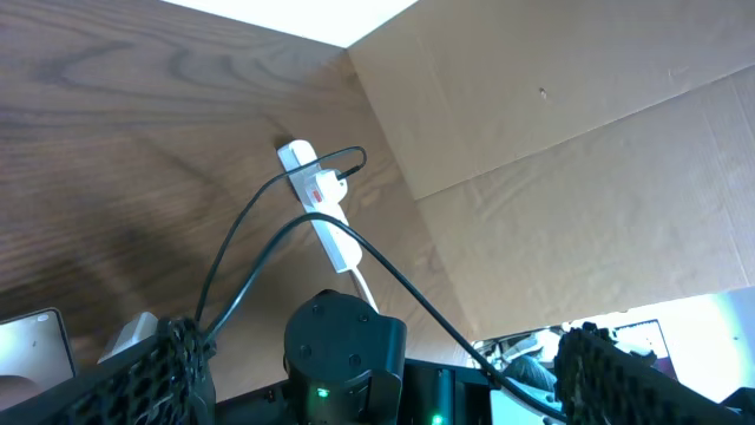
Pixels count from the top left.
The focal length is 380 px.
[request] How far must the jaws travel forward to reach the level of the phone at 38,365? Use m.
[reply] 0.104
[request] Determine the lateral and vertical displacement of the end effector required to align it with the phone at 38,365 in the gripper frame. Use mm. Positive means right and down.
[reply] -218, 122
